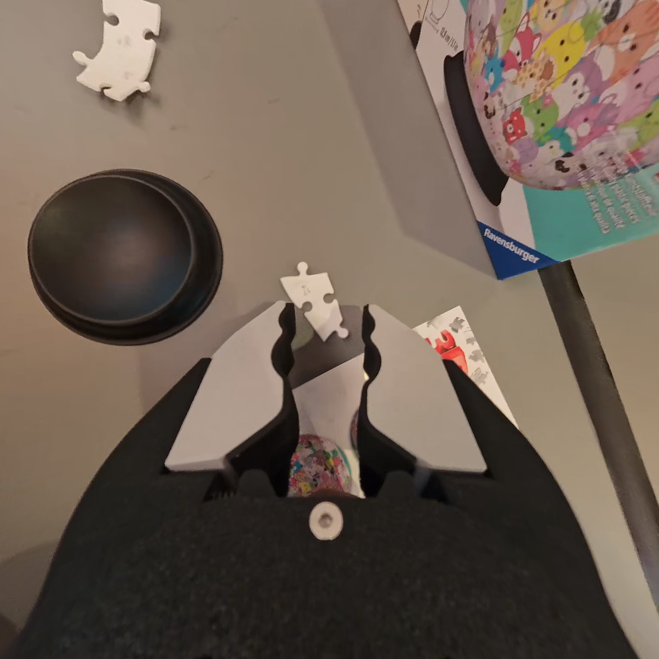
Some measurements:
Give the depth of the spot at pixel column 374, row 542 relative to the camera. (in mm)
Roughly 46 millimeters
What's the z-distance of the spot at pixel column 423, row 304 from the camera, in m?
Roughly 0.161 meters
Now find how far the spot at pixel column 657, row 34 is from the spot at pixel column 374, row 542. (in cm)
Roughly 15.0 centimeters
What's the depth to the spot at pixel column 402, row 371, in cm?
Roughly 8.8 centimeters
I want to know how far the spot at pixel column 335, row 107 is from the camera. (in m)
Roughly 0.160 meters
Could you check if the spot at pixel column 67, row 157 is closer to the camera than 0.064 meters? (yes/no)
No
